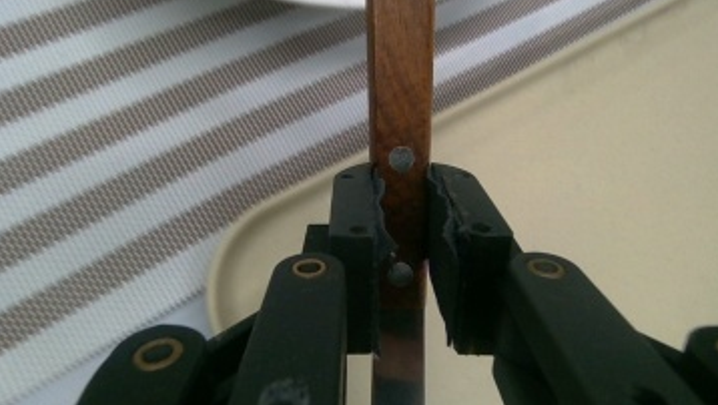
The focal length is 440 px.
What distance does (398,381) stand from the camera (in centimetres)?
10.4

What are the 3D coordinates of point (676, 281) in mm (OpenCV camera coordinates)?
(148, 37, 203)

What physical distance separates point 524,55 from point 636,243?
0.102 metres

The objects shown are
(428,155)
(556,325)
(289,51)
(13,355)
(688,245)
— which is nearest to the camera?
(556,325)

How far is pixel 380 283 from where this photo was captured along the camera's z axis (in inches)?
3.95

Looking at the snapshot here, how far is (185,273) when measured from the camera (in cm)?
14.9

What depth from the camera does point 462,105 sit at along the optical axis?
17.6 cm

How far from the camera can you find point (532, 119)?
19.6 centimetres

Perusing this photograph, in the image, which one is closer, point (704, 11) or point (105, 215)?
point (105, 215)

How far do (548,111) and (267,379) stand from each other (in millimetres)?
188

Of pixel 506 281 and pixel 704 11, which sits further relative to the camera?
pixel 704 11

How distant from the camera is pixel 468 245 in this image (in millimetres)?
77

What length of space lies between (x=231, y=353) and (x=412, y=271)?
0.153ft

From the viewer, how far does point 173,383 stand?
0.054m

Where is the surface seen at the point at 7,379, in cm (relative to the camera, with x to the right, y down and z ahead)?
(-10.8, 5.5, 13.2)

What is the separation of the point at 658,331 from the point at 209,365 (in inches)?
8.23

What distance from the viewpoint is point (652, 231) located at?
20.4 cm

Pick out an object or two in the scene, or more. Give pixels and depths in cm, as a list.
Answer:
- brown wooden handle (400, 77): 9.3 cm
